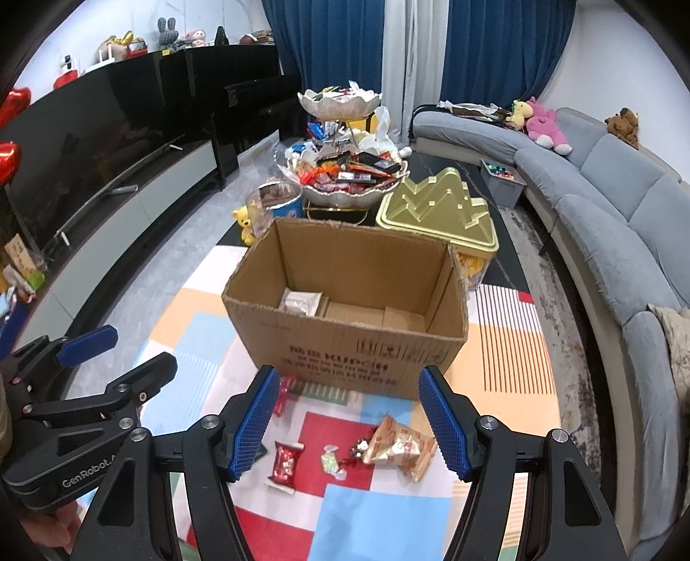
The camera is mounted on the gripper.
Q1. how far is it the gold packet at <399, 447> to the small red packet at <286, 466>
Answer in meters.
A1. around 0.128 m

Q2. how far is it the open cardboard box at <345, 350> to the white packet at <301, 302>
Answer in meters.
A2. around 0.154 m

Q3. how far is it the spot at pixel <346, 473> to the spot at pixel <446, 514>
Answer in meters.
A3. around 0.135 m

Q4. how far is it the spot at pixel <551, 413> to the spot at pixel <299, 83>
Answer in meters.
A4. around 2.865 m

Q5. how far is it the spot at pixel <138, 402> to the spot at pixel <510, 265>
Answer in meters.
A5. around 0.624 m

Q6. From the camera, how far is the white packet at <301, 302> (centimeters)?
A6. around 38.0 cm

